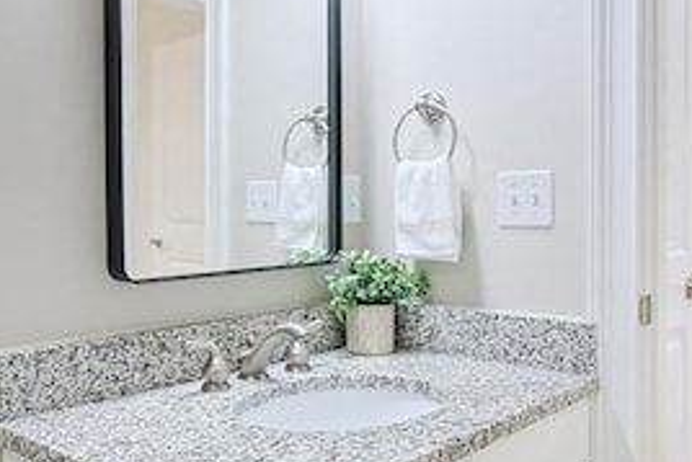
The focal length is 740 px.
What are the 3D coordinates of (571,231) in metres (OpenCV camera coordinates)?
(0.45, 0.00, 1.61)

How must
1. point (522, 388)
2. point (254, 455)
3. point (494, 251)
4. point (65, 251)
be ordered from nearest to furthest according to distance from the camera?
point (254, 455), point (65, 251), point (522, 388), point (494, 251)

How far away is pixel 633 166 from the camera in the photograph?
5.01ft

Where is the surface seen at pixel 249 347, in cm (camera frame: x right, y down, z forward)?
(-21, 24, 154)

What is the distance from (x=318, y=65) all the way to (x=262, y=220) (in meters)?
0.42

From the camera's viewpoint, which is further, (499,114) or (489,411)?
(499,114)

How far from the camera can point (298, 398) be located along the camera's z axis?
1472 mm

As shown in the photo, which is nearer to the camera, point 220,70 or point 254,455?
point 254,455

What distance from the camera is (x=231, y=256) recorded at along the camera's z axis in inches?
60.4

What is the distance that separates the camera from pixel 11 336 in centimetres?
114

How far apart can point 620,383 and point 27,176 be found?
1200 millimetres

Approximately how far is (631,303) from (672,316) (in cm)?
54

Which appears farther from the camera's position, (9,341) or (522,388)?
(522,388)

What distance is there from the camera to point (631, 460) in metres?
1.57

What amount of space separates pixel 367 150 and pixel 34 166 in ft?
3.04

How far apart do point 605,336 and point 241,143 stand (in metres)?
0.84

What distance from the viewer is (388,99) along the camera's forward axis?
73.0 inches

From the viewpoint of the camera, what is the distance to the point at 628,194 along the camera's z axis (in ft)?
5.03

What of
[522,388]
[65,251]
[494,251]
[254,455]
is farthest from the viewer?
[494,251]

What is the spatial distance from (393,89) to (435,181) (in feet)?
0.91

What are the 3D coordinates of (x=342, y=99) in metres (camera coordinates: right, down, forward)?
(-0.02, -0.33, 1.84)

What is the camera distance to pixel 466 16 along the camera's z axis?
67.9 inches

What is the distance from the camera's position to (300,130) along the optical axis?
1.73m
